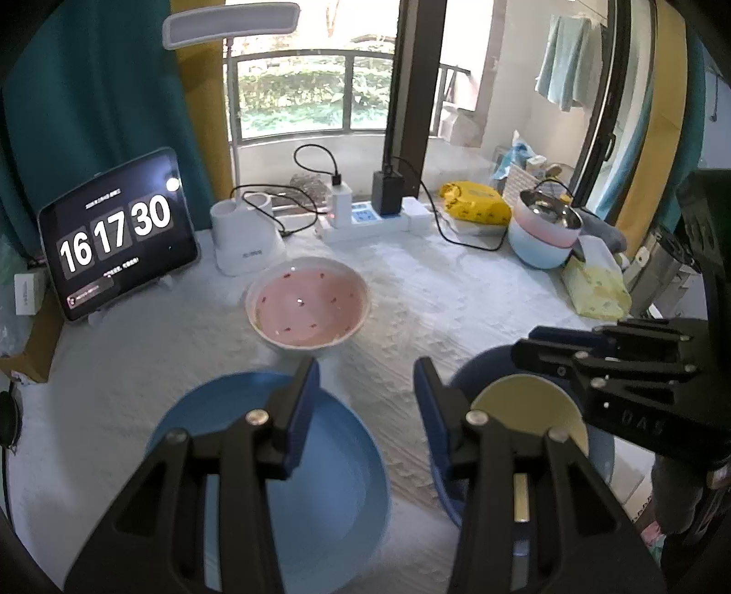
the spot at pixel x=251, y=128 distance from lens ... 1.381 m.
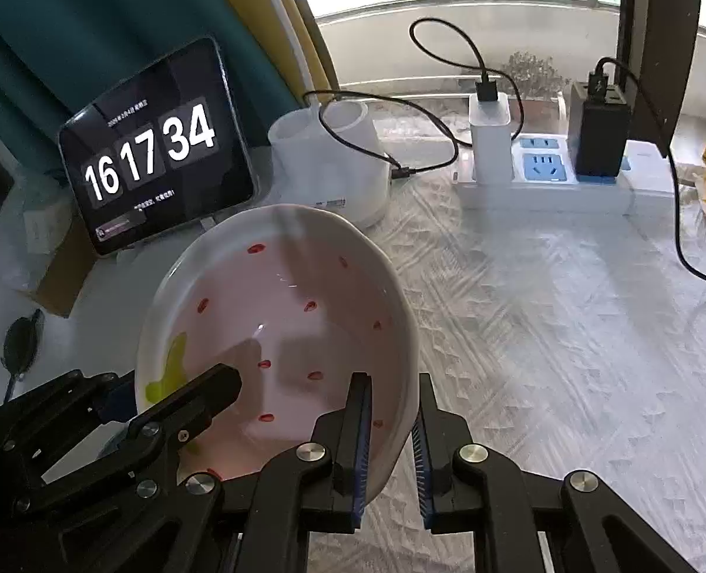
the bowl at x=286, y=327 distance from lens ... 0.167 m.
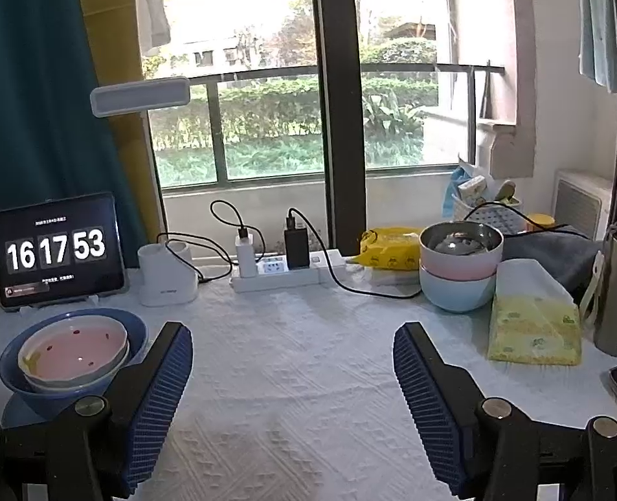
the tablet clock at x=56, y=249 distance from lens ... 0.590 m.
